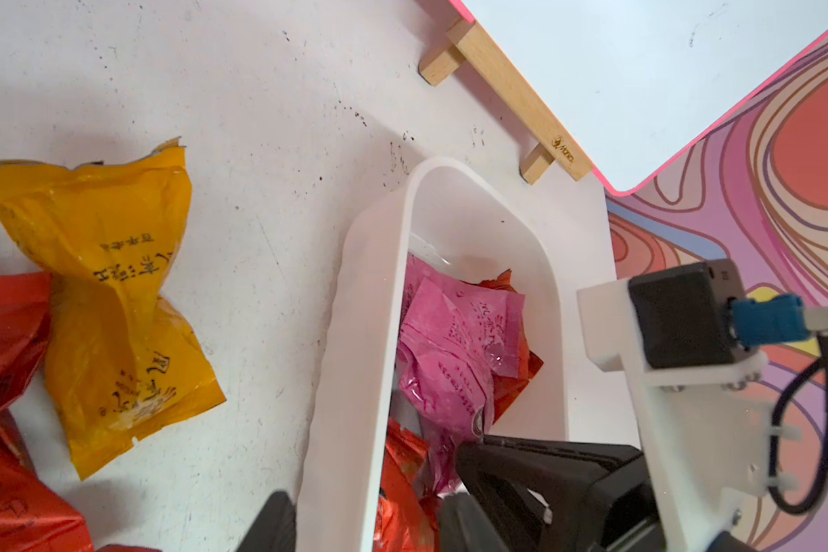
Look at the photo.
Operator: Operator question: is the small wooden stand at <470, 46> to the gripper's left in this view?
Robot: No
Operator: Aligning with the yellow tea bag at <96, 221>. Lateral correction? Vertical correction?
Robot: Left by 81 millimetres, up by 37 millimetres
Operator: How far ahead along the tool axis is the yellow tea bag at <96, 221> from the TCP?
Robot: Approximately 64 millimetres
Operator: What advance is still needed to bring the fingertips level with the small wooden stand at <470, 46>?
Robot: Approximately 296 millimetres
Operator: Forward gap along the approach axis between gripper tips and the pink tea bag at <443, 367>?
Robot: Approximately 131 millimetres
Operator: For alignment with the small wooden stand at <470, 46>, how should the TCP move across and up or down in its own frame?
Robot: Right by 75 millimetres, up by 70 millimetres
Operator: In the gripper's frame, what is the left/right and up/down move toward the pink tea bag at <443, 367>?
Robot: Right by 41 millimetres, down by 69 millimetres
